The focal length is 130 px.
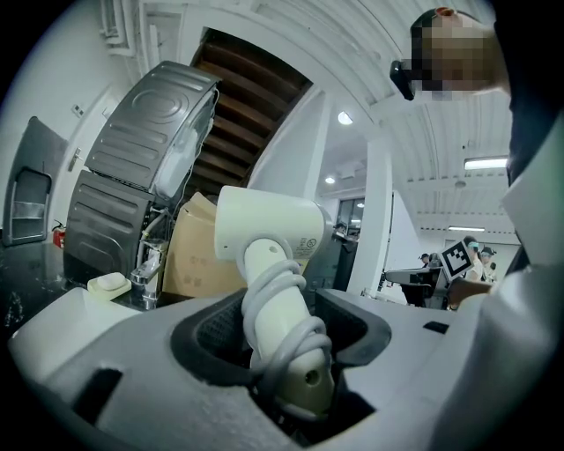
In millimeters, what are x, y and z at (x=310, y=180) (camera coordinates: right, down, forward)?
(202, -302, 894)

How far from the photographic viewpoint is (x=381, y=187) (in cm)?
122.4

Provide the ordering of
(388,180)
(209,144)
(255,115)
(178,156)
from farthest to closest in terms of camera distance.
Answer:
1. (209,144)
2. (255,115)
3. (388,180)
4. (178,156)

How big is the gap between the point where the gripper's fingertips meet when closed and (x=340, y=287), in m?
1.499

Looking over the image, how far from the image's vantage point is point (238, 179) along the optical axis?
2.127m

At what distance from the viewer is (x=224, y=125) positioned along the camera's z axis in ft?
4.573

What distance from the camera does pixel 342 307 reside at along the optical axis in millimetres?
73

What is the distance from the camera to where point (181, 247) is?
13.62 inches

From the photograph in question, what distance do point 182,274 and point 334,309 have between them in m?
0.455

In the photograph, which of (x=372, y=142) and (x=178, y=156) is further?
(x=372, y=142)

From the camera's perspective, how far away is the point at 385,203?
1.144 metres

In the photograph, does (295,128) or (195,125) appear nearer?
(195,125)

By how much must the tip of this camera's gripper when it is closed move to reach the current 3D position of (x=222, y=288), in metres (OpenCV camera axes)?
(-0.213, 0.173, 0.303)

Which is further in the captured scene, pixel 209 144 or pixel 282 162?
pixel 209 144

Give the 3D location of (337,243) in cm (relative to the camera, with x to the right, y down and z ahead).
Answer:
(53.8, 19.7, 123.0)

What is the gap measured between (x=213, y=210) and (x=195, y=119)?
1.933ft

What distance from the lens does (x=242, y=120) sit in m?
1.397

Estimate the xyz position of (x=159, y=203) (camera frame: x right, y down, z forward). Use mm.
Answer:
(-662, -111, 572)

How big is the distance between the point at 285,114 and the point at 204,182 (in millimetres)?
1640

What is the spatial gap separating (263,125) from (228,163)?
79.2 centimetres

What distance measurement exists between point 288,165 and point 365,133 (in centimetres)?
118.6

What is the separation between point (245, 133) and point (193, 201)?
4.393ft

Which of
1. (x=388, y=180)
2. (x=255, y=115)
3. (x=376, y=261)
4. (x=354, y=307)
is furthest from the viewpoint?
(x=255, y=115)

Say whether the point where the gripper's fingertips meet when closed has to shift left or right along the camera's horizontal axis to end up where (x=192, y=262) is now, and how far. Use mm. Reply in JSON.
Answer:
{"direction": "left", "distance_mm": 286}

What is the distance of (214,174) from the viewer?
1.959 metres

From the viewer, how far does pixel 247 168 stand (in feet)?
6.615

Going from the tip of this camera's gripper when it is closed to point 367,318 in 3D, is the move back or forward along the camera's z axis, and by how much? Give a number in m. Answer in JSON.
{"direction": "back", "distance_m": 0.055}
